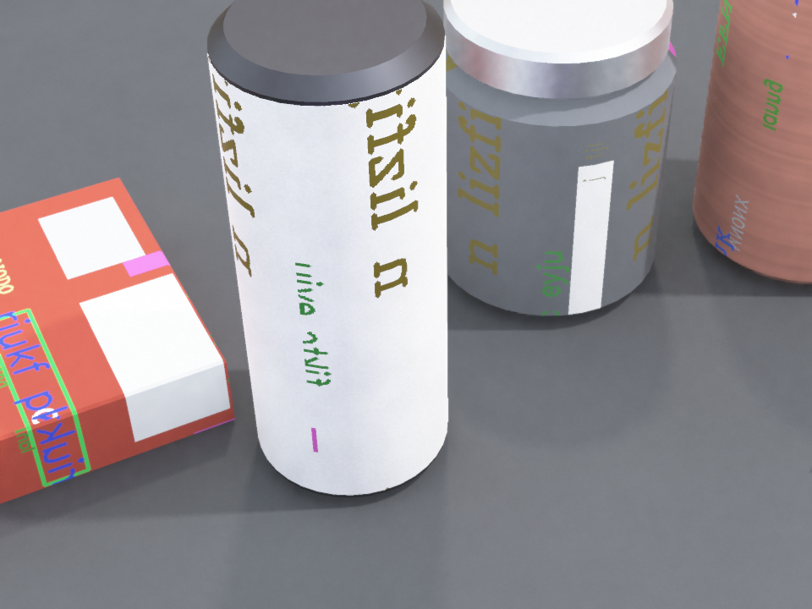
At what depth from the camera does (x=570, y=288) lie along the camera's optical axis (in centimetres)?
43.1

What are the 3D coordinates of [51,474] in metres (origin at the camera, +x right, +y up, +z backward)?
(-0.096, -0.046, -0.397)

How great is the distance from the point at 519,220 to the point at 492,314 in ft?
0.139

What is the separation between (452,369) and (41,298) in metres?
0.121

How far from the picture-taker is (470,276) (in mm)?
441

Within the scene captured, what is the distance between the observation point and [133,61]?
0.560 meters

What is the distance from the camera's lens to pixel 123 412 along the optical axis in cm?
39.5

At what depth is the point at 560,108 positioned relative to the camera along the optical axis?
0.392 m

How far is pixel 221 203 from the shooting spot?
0.492 meters

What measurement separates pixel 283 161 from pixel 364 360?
0.061 meters

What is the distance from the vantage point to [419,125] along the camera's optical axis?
320mm

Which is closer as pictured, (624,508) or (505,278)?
(624,508)

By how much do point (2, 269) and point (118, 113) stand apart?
11.9 centimetres

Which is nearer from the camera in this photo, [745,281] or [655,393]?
[655,393]

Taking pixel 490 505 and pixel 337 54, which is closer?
pixel 337 54

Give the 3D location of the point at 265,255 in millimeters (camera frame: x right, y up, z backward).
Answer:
(-33, 12, -340)

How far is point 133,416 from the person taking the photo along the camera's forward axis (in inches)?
15.64
